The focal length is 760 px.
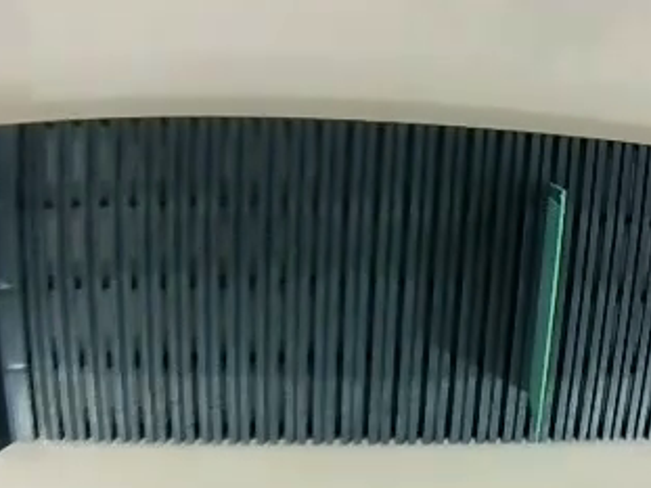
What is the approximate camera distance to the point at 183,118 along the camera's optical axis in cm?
38.2

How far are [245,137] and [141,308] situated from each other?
4.18 inches

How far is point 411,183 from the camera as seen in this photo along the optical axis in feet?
1.278

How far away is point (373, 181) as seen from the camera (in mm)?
390

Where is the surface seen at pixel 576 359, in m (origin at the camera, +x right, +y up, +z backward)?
(0.143, -0.064, -0.407)

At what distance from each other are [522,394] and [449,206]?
11.7 cm

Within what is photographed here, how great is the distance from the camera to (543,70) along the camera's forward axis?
405mm

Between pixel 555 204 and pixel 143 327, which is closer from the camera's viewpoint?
pixel 555 204

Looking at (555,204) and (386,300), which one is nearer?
(555,204)

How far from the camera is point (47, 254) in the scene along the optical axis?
386mm

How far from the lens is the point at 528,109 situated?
40.9cm

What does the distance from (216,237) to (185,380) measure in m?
0.080

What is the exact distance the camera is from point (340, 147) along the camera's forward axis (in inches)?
15.23

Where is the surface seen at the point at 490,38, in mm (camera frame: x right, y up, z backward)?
(89, 117, -402)

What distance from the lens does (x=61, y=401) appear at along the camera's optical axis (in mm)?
397

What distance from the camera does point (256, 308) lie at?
0.398 meters

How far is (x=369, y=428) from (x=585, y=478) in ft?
0.505

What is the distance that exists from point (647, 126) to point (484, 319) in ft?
0.501

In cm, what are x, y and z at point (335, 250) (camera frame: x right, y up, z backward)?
(0.5, -0.3, -39.4)

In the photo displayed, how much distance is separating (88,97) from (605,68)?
0.291m

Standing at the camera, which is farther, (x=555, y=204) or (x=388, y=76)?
(x=388, y=76)
